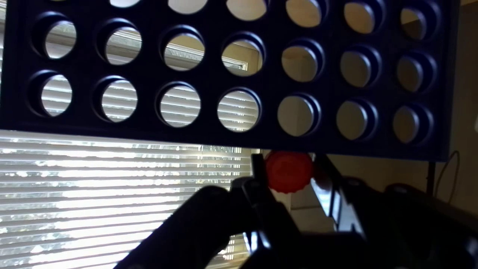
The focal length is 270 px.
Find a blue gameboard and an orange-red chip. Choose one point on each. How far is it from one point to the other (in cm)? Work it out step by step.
Blue gameboard: pixel (211, 79), depth ≈ 15.2 cm
Orange-red chip: pixel (288, 172), depth ≈ 15.4 cm
Offset across the image ≈ 6.7 cm
Depth offset = 15.4 - 15.2 = 0.2 cm
Distance = sqrt(offset across the image^2 + depth offset^2) = sqrt(6.7^2 + 0.2^2) = 6.7 cm
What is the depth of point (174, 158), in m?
0.685
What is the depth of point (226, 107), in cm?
74.2
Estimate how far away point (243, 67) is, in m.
0.790
